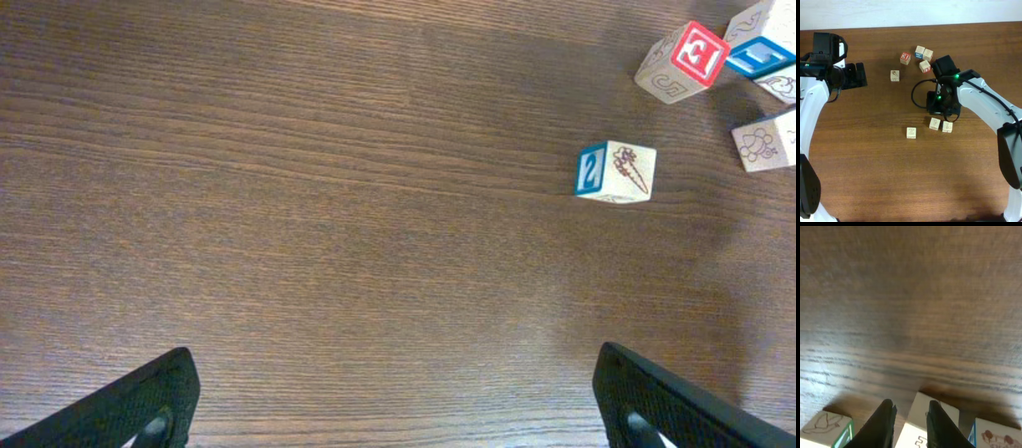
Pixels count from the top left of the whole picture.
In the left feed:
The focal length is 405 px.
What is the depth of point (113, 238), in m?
0.23
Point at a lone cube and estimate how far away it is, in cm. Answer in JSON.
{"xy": [615, 172], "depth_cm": 22.7}
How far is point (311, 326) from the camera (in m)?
0.24
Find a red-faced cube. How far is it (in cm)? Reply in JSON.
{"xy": [699, 52], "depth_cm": 23.5}
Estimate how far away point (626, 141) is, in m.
0.26
